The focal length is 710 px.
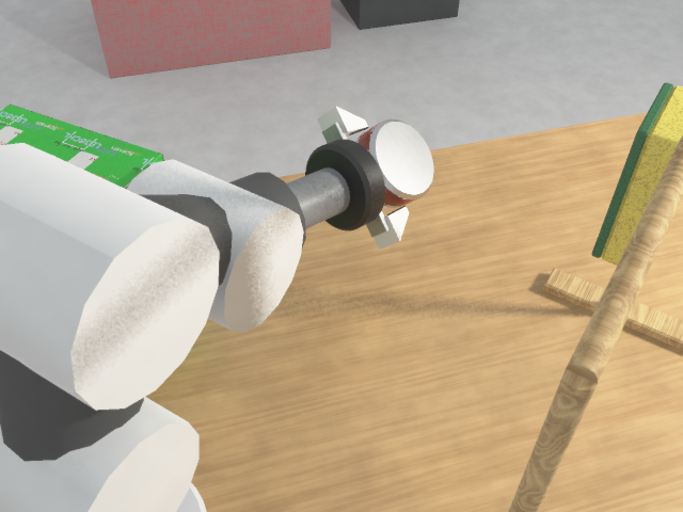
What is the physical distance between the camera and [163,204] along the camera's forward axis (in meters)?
0.436

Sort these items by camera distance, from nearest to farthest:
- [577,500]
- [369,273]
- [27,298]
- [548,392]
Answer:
[27,298], [577,500], [548,392], [369,273]

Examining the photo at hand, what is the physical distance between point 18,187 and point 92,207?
41 mm

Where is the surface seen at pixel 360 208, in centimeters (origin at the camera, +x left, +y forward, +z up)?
(-1.7, 64.6, 4.3)

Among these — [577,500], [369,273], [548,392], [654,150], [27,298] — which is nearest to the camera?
[27,298]

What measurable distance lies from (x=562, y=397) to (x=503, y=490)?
0.405m

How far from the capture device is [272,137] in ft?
6.747

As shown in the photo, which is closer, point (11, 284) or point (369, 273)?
point (11, 284)

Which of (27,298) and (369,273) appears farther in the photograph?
(369,273)

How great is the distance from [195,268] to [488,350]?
0.400m

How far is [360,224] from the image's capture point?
657 millimetres

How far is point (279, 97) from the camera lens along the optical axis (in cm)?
220.3

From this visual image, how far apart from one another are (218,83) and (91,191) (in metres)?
1.998

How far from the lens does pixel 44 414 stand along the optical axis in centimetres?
36.8

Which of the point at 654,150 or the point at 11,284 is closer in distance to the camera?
the point at 11,284

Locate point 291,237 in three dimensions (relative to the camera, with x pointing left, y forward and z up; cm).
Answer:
(3.9, 56.2, 1.5)

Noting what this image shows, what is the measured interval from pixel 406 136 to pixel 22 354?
0.468m

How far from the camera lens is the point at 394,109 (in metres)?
2.167

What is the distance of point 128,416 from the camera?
40.0 cm

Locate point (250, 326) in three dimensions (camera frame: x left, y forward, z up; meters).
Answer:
(0.072, 0.558, -0.056)

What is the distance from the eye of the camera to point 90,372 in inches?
12.79

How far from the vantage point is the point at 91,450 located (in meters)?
0.384

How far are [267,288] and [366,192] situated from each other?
138 mm
